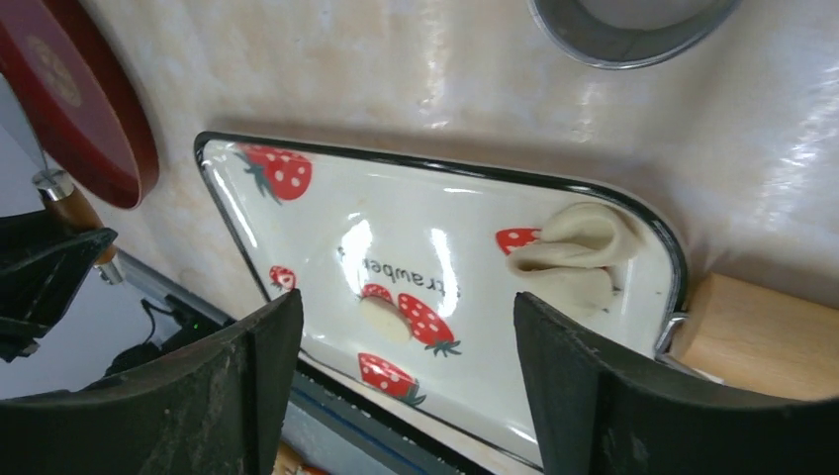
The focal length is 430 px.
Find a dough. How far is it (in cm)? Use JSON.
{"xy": [380, 312], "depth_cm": 34.6}
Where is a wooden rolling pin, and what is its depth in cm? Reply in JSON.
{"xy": [756, 336], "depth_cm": 15.9}
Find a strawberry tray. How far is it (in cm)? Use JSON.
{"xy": [386, 232], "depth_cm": 29.2}
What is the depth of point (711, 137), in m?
0.157
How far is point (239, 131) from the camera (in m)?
0.323
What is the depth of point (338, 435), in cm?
62.8
